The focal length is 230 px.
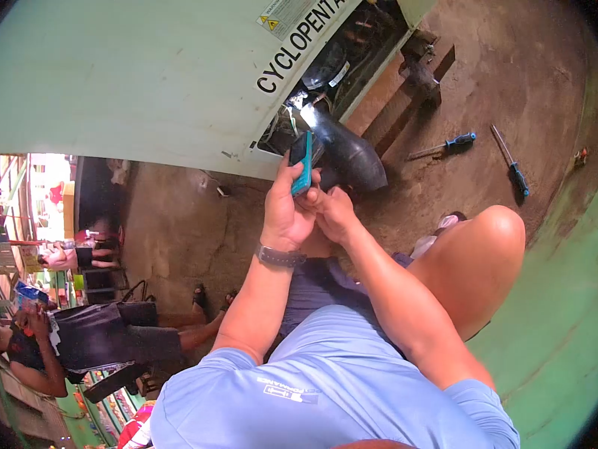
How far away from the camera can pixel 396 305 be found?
1.032ft

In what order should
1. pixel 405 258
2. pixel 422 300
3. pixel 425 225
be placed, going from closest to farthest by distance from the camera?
pixel 422 300, pixel 405 258, pixel 425 225

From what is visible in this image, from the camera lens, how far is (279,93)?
31.2 cm

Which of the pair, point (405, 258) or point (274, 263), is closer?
point (274, 263)

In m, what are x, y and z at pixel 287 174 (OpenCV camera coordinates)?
(-0.017, -0.071, 0.327)

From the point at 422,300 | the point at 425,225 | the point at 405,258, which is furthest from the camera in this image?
the point at 425,225

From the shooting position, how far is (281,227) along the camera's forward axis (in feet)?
1.081

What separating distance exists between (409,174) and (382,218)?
0.182 m

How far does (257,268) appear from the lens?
34.7cm

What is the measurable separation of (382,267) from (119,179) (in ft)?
11.739

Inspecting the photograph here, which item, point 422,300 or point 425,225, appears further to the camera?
point 425,225

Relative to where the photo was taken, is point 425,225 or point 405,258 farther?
point 425,225

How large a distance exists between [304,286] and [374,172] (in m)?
0.325

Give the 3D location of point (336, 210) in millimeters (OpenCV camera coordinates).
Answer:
(67, -24, 406)

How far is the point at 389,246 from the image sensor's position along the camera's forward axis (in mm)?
760

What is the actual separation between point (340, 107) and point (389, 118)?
0.115 m

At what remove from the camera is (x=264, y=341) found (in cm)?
36.8

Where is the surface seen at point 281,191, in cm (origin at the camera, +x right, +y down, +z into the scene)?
(-2.5, -4.6, 32.0)

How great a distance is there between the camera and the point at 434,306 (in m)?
0.288

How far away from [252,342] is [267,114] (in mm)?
381

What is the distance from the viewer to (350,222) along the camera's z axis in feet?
1.309

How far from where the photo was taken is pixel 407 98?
40.3 cm

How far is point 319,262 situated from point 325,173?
25.1cm
